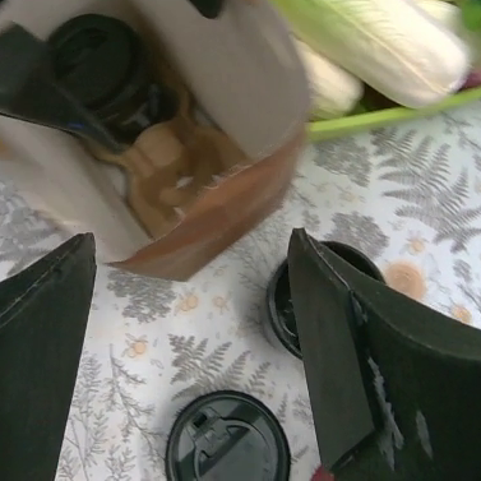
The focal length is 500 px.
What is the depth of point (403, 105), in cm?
43.9
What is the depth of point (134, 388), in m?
0.42
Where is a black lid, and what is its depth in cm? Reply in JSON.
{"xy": [226, 435], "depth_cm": 38.0}
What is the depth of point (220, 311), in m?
0.45
